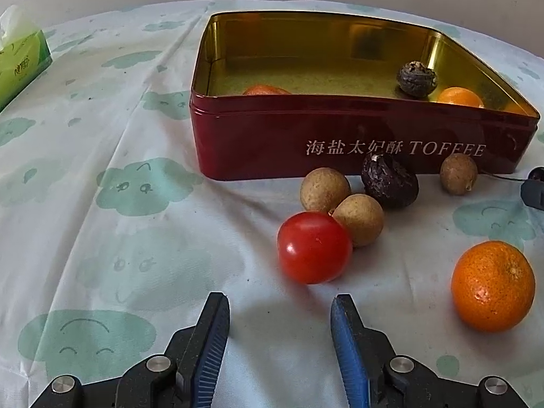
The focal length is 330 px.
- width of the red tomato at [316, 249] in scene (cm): 3
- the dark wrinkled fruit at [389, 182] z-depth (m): 0.15
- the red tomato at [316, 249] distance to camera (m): 0.12
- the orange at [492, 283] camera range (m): 0.11
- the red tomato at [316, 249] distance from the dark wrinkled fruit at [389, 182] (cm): 6
